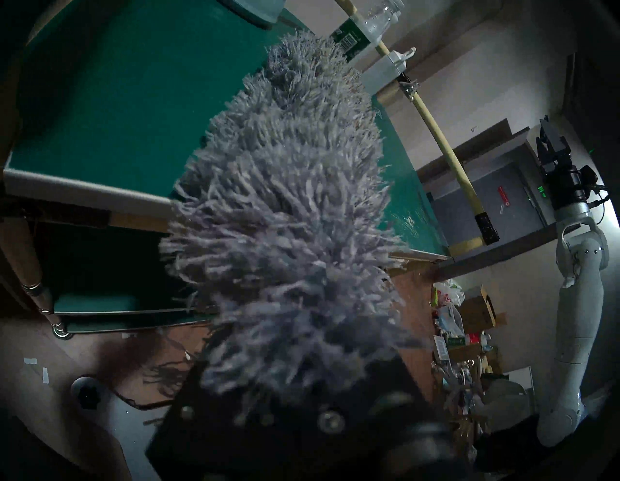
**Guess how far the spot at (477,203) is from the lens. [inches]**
21.9 in

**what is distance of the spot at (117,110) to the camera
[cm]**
9.9 cm

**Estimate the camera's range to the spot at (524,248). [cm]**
279.0 cm

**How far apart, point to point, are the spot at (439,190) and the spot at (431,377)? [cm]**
458.1 cm

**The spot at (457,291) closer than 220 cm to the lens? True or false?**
False

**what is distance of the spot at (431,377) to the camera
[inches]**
80.6 in

